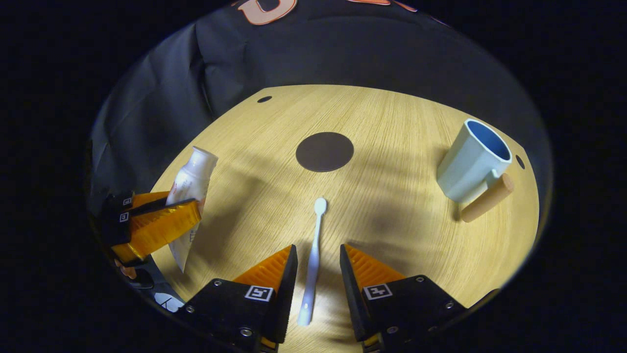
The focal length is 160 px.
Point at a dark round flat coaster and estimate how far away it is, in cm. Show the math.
Location: (324, 151)
Edges: (296, 151), (353, 151)
Size in the image = 353 - 296 = 57 px
Real size ≈ 9.3 cm
Distance from the camera = focal length * real size / size in the image = 160 * 9.3 / 57 = 26.1 cm
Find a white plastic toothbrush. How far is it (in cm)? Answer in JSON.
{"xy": [313, 250], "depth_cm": 15.2}
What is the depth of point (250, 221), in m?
0.190
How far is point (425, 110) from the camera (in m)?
0.290
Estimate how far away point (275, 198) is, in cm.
20.6
